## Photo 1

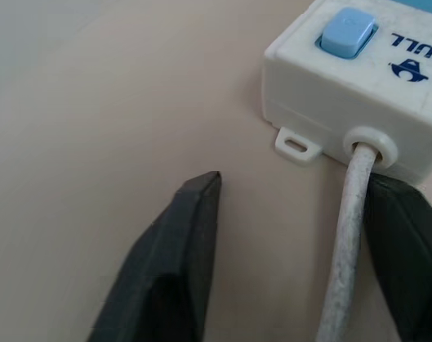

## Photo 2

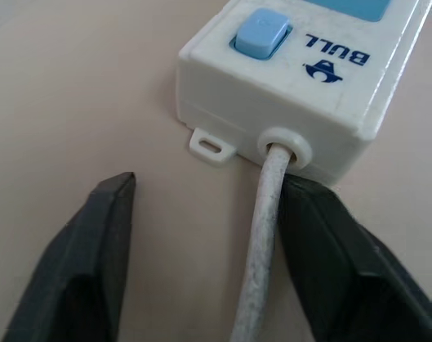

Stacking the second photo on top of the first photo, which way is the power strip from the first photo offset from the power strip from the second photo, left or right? Right
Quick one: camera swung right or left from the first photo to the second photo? Right
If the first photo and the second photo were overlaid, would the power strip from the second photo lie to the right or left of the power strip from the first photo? Left
